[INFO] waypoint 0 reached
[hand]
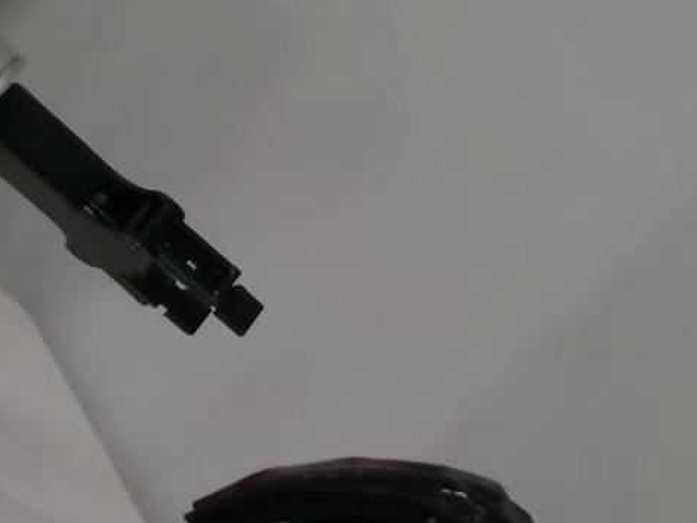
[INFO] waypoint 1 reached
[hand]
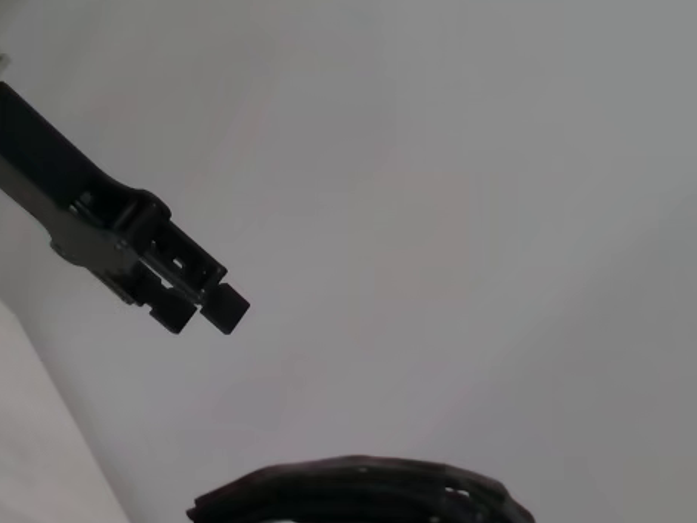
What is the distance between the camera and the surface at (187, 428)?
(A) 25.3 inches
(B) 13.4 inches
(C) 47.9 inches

A

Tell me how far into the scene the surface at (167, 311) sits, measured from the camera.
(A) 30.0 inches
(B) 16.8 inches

B

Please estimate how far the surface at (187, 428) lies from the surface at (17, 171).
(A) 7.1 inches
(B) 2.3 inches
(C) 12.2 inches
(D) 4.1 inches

C

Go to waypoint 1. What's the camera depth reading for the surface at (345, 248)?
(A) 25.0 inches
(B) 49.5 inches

A

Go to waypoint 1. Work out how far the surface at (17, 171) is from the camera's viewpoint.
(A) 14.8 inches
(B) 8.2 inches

A

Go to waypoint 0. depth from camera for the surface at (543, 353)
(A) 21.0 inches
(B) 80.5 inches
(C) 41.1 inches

A

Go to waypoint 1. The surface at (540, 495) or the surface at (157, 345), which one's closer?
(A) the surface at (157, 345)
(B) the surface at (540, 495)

B

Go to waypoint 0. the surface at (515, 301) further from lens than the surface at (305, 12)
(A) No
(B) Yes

A

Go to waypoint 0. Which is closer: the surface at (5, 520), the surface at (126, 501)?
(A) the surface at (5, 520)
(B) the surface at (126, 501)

A

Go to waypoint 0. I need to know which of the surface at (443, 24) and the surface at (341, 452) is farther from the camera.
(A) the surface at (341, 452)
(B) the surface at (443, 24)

B

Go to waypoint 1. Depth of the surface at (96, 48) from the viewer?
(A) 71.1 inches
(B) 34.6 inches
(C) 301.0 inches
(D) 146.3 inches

B

